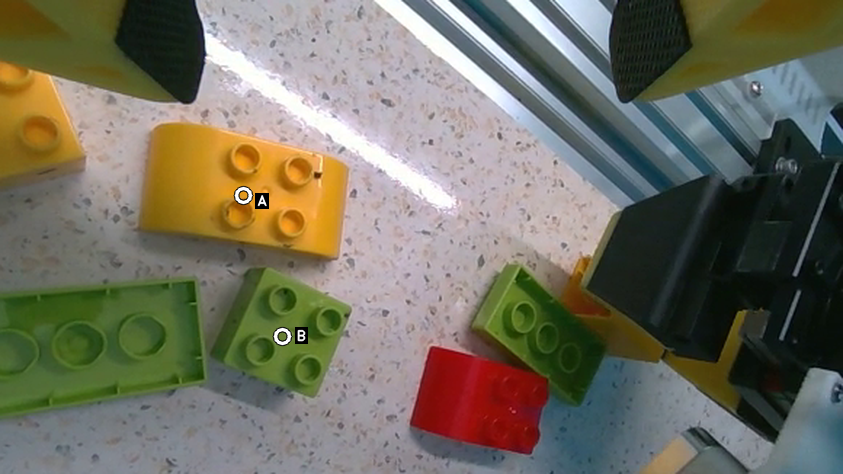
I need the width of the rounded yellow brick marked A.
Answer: 3.0 centimetres
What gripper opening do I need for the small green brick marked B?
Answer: 3.4 centimetres
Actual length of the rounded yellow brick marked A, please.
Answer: 6.0 centimetres
